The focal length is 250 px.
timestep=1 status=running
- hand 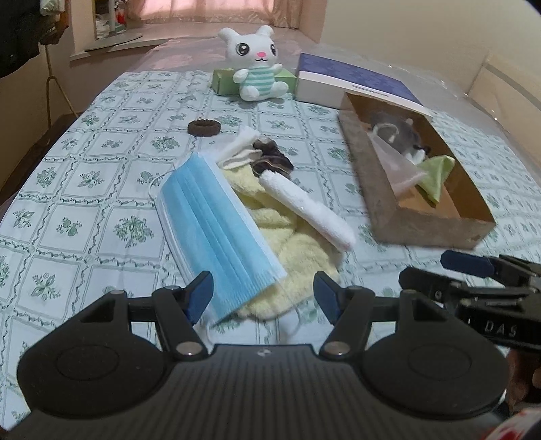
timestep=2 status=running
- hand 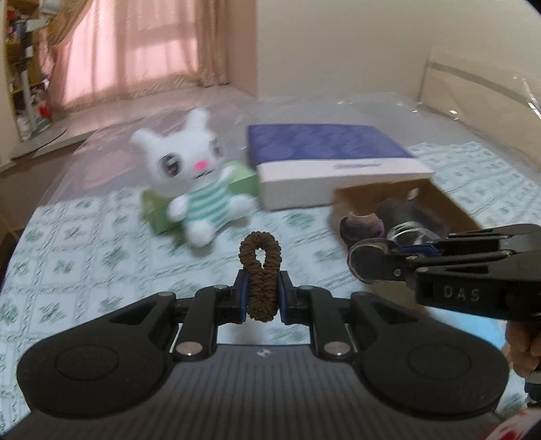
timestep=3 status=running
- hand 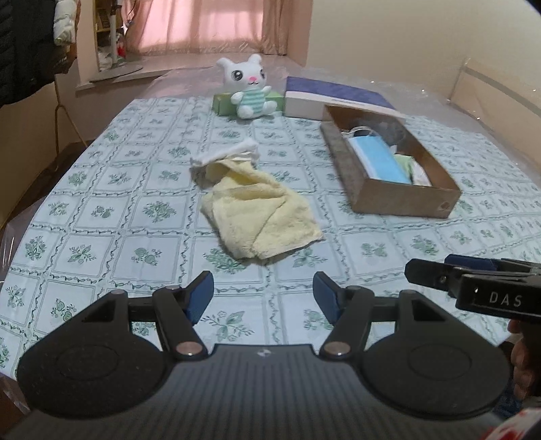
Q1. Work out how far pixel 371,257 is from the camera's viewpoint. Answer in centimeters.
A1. 31.9 cm

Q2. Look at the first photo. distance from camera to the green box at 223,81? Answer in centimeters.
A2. 50.3 cm

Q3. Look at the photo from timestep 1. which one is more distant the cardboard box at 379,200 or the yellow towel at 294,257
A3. The cardboard box

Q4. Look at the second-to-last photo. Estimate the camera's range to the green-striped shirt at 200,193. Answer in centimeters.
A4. 33.2 cm

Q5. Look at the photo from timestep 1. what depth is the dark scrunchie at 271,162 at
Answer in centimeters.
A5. 32.1 cm

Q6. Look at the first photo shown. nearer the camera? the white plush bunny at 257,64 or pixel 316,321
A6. Pixel 316,321

